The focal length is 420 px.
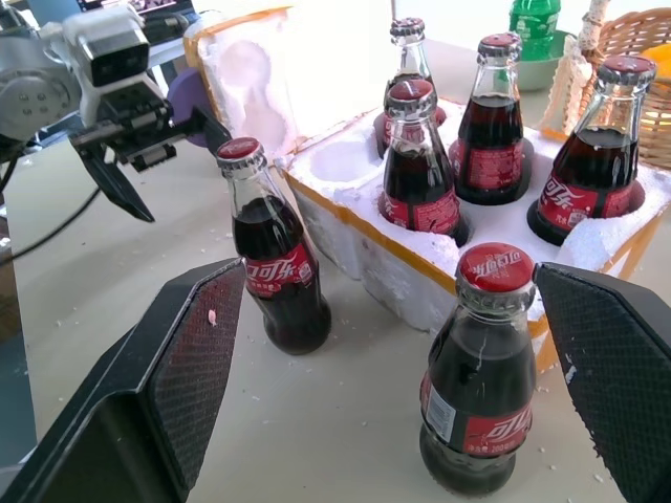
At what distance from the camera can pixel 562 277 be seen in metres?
0.09

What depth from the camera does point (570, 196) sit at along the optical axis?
0.26m

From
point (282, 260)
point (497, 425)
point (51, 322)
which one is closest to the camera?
point (497, 425)

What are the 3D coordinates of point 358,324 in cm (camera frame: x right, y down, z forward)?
(2.4, 6.3, 35.9)

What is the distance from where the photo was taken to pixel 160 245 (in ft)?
1.58

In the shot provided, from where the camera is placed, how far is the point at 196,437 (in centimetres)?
7.0

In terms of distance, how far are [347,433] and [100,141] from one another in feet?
0.93

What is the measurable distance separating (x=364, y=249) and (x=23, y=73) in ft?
0.96

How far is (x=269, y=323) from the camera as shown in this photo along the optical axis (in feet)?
1.08

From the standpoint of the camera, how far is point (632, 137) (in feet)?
0.78

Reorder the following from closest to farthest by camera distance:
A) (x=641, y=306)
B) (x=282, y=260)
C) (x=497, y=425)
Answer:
1. (x=641, y=306)
2. (x=497, y=425)
3. (x=282, y=260)

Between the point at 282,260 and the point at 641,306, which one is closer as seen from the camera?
the point at 641,306

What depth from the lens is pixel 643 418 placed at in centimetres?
6.4

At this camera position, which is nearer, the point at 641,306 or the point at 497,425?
the point at 641,306

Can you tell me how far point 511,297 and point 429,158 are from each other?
0.14 meters

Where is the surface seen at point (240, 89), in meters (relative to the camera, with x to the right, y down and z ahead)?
(-0.105, -0.189, 0.483)

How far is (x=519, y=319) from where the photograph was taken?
0.16 metres

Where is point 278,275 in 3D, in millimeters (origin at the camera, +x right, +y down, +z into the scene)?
(-35, 16, 279)

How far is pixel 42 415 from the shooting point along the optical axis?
344mm

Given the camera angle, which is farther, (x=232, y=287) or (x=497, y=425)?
(x=497, y=425)

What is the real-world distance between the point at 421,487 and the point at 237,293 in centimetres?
22.9

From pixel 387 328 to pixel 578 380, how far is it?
10.67 inches

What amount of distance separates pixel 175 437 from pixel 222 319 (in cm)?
2.6
